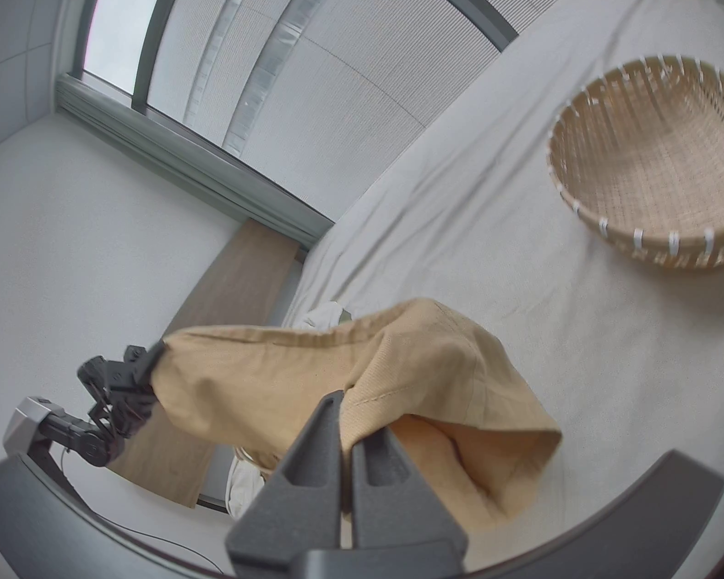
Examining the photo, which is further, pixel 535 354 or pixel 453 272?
pixel 453 272

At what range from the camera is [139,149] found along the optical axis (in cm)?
96.9

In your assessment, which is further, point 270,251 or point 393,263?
point 270,251

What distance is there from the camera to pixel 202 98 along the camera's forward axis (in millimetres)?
939

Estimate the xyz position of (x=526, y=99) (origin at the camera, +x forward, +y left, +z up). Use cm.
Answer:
(38.8, -39.6, 43.0)

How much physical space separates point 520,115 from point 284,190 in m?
1.292

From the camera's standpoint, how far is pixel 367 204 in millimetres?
1032

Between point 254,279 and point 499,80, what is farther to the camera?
point 254,279

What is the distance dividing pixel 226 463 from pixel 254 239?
1.175 meters

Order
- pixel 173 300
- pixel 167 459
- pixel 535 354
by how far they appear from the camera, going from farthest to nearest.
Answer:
pixel 173 300
pixel 167 459
pixel 535 354

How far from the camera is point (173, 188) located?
1.185m

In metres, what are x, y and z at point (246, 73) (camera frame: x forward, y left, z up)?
(0.858, 0.593, 1.121)

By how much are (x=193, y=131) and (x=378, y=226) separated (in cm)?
140.8

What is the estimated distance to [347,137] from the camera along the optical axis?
3.600ft

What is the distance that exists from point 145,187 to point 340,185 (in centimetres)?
125.0

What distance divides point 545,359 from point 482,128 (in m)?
0.583

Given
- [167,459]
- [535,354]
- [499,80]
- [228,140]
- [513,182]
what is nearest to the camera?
[535,354]

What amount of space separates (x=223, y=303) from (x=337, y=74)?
4.115 feet

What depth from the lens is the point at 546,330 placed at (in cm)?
22.3

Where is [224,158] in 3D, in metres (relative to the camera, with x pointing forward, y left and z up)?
(1.181, 0.840, 0.798)

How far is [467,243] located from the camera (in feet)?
1.291

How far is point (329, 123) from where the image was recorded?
1.054 m

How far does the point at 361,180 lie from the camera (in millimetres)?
1263
